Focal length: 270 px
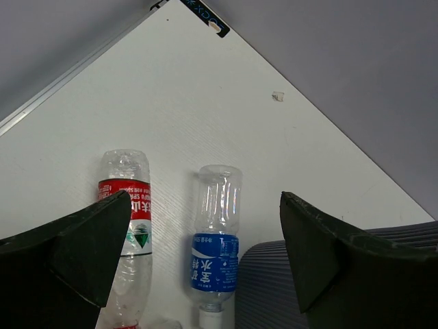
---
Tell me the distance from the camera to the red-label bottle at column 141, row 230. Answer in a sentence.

From the lens, the red-label bottle at column 141, row 230 is about 309 millimeters away.

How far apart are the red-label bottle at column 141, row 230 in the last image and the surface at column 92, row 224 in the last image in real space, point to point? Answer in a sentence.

Taking depth into account, the red-label bottle at column 141, row 230 in the last image and the surface at column 92, row 224 in the last image are 215 millimeters apart.

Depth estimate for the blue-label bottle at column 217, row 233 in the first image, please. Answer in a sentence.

The depth of the blue-label bottle at column 217, row 233 in the first image is 349 millimeters.

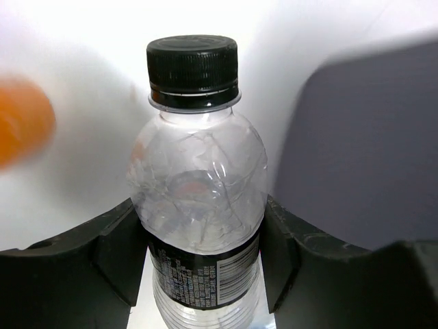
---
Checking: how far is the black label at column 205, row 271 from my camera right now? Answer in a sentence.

Measured from the camera, the black label at column 205, row 271 is 99 millimeters away.

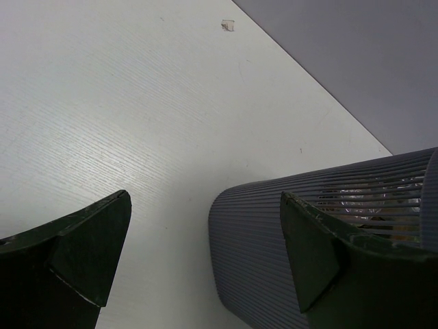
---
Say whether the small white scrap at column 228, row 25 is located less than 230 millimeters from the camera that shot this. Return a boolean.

false

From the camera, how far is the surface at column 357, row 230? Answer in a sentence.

The depth at the surface at column 357, row 230 is 90 millimeters.

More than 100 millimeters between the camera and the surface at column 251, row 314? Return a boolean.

true

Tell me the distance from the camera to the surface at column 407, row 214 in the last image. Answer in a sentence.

The surface at column 407, row 214 in the last image lies at roughly 174 millimeters from the camera.

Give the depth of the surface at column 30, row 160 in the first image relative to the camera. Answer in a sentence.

The distance from the camera to the surface at column 30, row 160 in the first image is 335 millimeters.

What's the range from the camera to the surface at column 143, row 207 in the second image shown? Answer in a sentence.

The distance from the camera to the surface at column 143, row 207 in the second image shown comes out to 100 millimeters.

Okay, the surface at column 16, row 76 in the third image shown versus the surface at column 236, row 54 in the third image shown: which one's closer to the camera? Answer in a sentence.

Looking at the surface at column 16, row 76 in the third image shown and the surface at column 236, row 54 in the third image shown, the camera sits closer to the surface at column 16, row 76 in the third image shown.

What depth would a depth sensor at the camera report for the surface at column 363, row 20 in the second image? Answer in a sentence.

The depth at the surface at column 363, row 20 in the second image is 252 millimeters.

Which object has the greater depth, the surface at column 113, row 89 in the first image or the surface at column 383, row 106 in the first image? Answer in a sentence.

Out of the surface at column 113, row 89 in the first image and the surface at column 383, row 106 in the first image, the one further from the camera is the surface at column 383, row 106 in the first image.

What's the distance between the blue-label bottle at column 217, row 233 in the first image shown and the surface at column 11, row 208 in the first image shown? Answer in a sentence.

The segment joining the blue-label bottle at column 217, row 233 in the first image shown and the surface at column 11, row 208 in the first image shown has a length of 250 millimeters.

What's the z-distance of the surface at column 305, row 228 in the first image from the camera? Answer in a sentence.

Seen from the camera, the surface at column 305, row 228 in the first image lies at a depth of 106 millimeters.

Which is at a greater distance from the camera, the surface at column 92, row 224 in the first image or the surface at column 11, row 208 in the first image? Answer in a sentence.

Between the surface at column 92, row 224 in the first image and the surface at column 11, row 208 in the first image, the object deeper in the scene is the surface at column 11, row 208 in the first image.

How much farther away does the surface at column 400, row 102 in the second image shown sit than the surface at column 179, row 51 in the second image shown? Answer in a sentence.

From the viewpoint, the surface at column 400, row 102 in the second image shown is farther than the surface at column 179, row 51 in the second image shown by approximately 74 millimeters.

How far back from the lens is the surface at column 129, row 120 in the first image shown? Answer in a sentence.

The camera sees the surface at column 129, row 120 in the first image shown at a depth of 398 millimeters.

